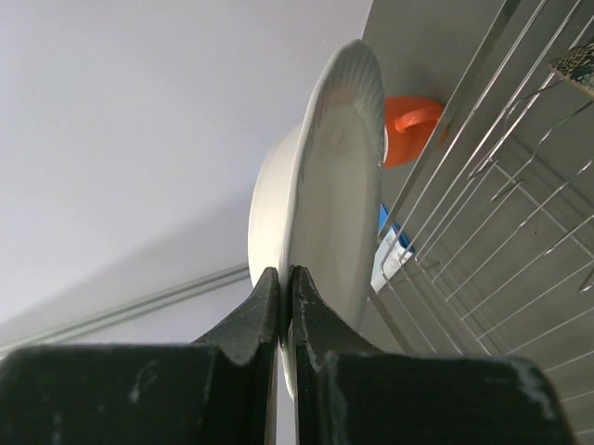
Depth-wise, which is further back, the surface at [362, 281] or the surface at [407, 316]?

the surface at [407, 316]

Which is at less depth: the surface at [283, 202] or the surface at [66, 143]?

the surface at [283, 202]

Which is at a greater distance from the camera, the surface at [16, 325] or the surface at [336, 343]?

the surface at [16, 325]

Can you tell how far the surface at [567, 349] is from the camera?

37.4 cm

